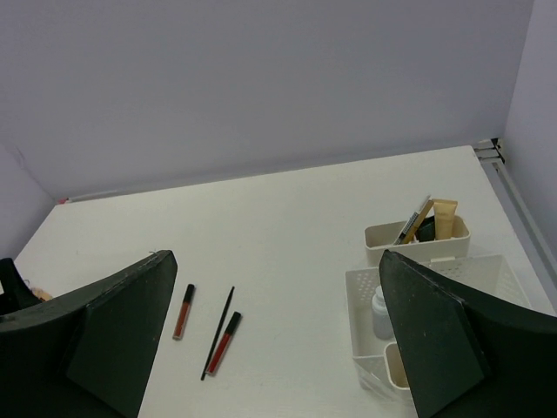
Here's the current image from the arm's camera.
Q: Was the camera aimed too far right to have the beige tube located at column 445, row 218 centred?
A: no
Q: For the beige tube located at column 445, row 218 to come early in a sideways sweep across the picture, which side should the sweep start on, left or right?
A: right
